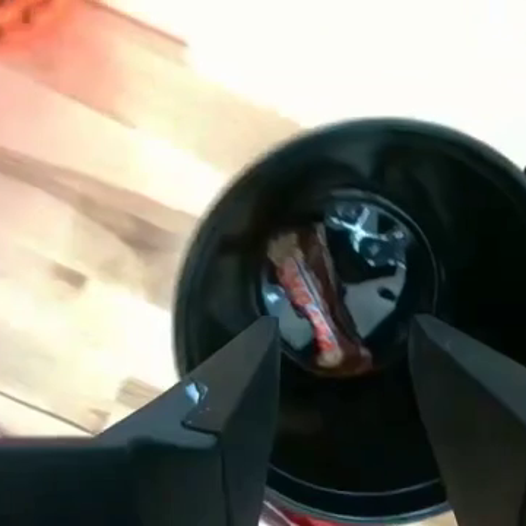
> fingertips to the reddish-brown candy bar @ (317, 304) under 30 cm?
Yes
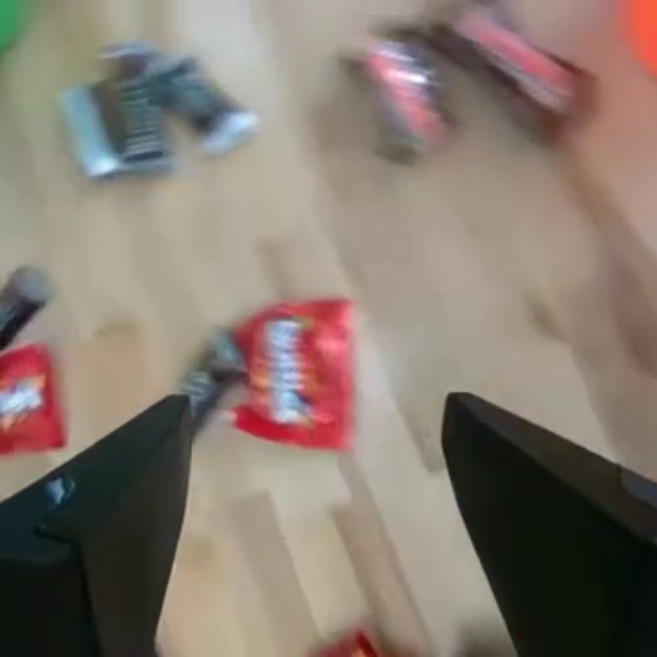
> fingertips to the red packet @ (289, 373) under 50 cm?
Yes
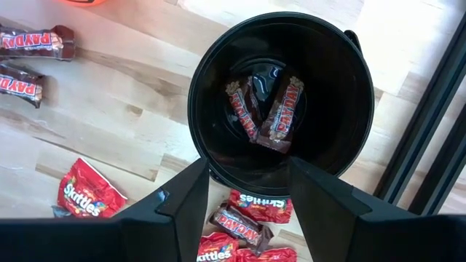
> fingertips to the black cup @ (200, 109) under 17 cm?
Yes
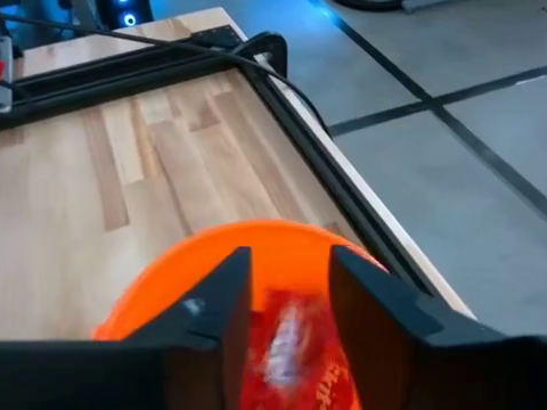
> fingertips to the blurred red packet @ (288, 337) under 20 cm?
Yes
